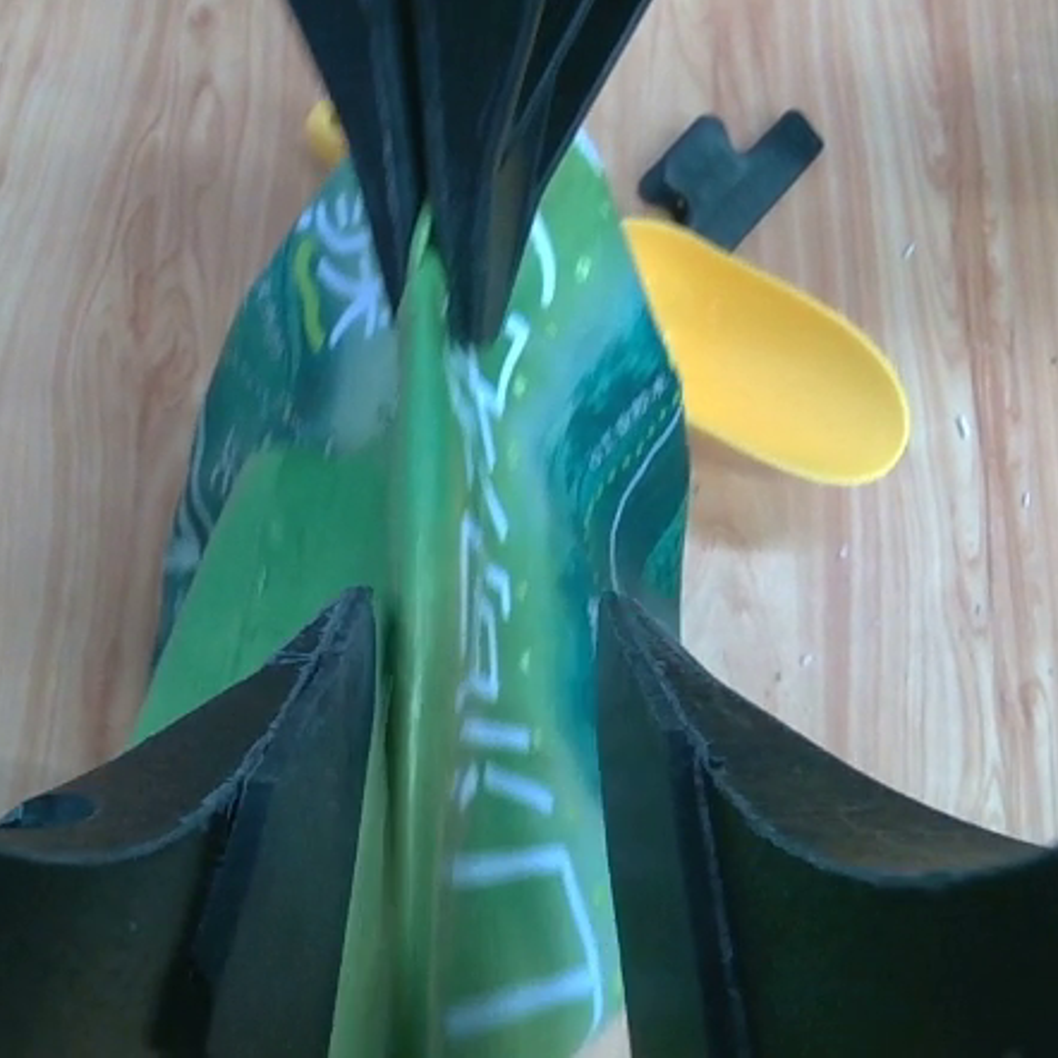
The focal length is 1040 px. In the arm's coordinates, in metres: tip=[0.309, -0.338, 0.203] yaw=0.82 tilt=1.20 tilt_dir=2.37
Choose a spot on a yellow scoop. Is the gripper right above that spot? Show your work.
Yellow scoop: at (793, 388)
Where the gripper would land: (479, 628)
Offset right in the picture ≈ 0.103 m
Offset up in the picture ≈ 0.102 m
Picture right, in the arm's axes = (cos(yaw), sin(yaw)) = (cos(0.82), sin(0.82)) = (0.682, 0.731)
Picture up, in the arm's axes = (-sin(yaw), cos(yaw)) = (-0.731, 0.682)
Move = offset right · picture right + offset up · picture up = 0.103 · (0.682, 0.731) + 0.102 · (-0.731, 0.682) = (-0.004, 0.145) m
Target = tip + move = (0.309, -0.338) + (-0.004, 0.145) = (0.305, -0.193) m
Length of the move = √((-0.004)² + 0.145²) = 0.145 m
Lined up (within 0.02 m)? 0.145 ≥ 0.02, so no
